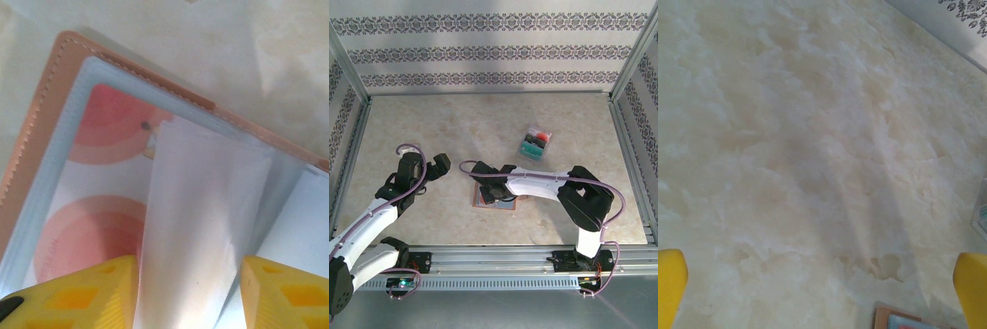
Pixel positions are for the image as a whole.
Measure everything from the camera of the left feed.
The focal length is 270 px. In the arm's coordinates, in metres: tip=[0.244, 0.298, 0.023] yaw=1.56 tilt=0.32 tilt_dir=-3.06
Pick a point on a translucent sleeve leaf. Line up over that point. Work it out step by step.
Translucent sleeve leaf: at (202, 219)
Going straight down, the gripper lands at: (190, 269)
Offset right in the image ≈ 0.005 m
Offset up in the image ≈ 0.018 m
Image right, in the arm's axes = (cos(yaw), sin(yaw)) = (cos(1.56), sin(1.56)) = (0.011, 1.000)
Image up, in the arm's axes = (-sin(yaw), cos(yaw)) = (-1.000, 0.011)
Move = offset right × image right + offset up × image up = 0.005 × (0.011, 1.000) + 0.018 × (-1.000, 0.011) = (-0.018, 0.005) m
New position = tip + move = (0.244, 0.298) + (-0.018, 0.005) = (0.226, 0.303) m
Distance to move = √((-0.018)² + 0.005²) = 0.019 m
Lined up before moving (within 0.02 m)? 0.019 < 0.02, so yes
